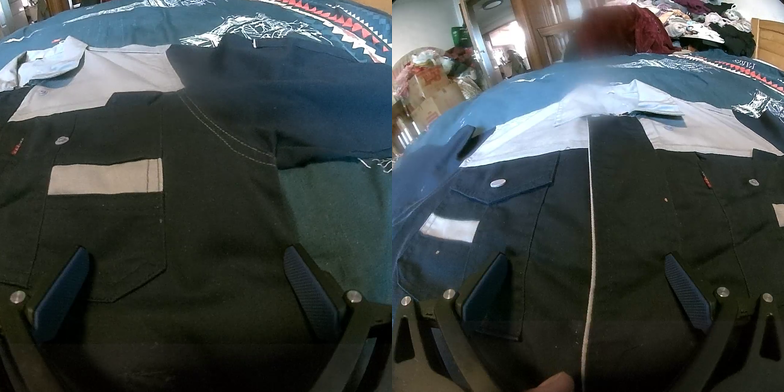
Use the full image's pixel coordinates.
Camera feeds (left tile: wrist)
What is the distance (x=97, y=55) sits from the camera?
24.5 centimetres

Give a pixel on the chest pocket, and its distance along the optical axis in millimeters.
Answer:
(104, 236), 110 millimeters

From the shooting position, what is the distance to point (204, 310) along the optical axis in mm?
91

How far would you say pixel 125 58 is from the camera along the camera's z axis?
239 millimetres

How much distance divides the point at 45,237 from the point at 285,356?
135 millimetres

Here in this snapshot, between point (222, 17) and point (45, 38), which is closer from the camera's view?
point (222, 17)

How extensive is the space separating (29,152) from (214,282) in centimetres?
17.0

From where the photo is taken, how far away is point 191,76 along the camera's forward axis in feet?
0.643

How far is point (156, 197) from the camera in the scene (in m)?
0.122

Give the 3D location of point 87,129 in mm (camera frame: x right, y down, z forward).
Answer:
(-85, -52, 157)

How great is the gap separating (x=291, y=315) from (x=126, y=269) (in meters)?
0.082

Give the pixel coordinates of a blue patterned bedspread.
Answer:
(389, 217)

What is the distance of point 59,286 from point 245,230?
0.090 m

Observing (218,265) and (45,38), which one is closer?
(218,265)

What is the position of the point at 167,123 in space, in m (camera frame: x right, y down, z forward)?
(-0.020, -0.052, 0.155)

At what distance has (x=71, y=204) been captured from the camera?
12.0cm

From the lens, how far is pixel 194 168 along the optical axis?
0.131 meters

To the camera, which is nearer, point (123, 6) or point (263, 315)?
point (263, 315)

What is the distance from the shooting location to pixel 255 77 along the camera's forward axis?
0.587 feet
